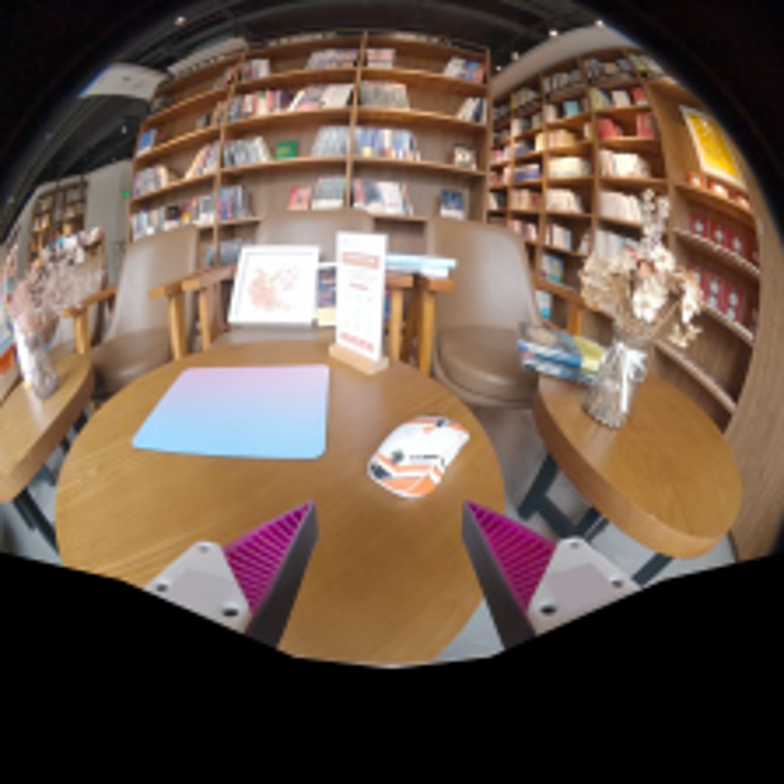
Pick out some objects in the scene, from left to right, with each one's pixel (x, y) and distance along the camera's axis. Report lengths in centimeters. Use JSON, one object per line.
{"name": "pink and blue mousepad", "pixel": [267, 411], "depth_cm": 37.1}
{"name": "white framed picture", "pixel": [271, 281], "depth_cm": 93.5}
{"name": "brown leather chair", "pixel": [320, 229], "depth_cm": 97.4}
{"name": "white table sign", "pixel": [358, 257], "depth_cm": 42.5}
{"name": "stack of books", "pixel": [369, 194], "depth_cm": 157.2}
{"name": "stack of books", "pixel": [397, 264], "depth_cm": 74.2}
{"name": "orange and white mouse", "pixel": [411, 460], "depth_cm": 27.5}
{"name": "brown leather chair", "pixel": [477, 355], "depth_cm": 83.3}
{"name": "stack of books", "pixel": [544, 348], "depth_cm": 53.6}
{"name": "clear glass vase", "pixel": [621, 372], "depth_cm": 35.2}

